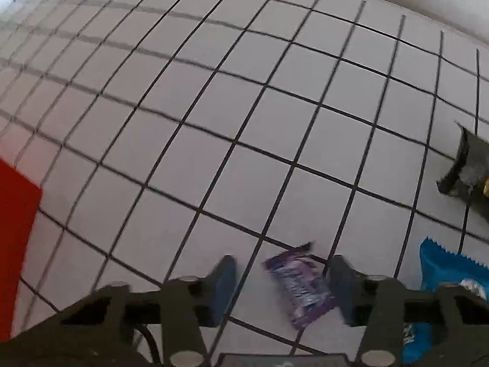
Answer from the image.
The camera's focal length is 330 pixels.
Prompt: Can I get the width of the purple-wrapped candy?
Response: Around 2.2 cm.

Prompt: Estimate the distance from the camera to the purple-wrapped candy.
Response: Around 16.1 cm.

